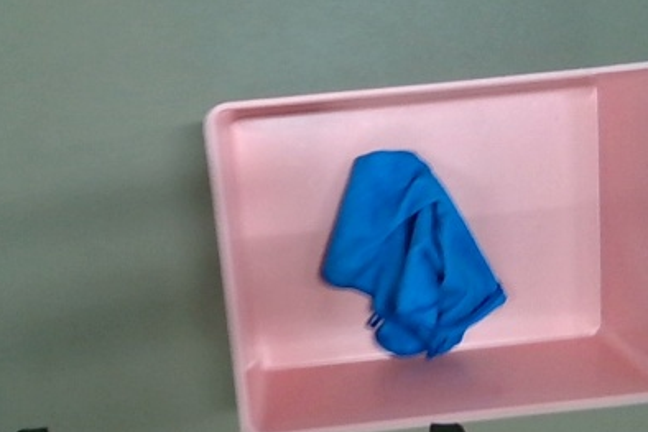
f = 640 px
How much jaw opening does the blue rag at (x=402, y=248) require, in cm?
Approximately 10.2 centimetres.
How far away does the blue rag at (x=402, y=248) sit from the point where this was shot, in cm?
49.5 centimetres from the camera.
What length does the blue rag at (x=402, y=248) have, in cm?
Roughly 16.2 centimetres.
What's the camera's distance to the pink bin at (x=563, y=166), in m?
Roughly 0.523 metres from the viewpoint.
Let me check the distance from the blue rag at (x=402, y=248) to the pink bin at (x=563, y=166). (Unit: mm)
156 millimetres or so.
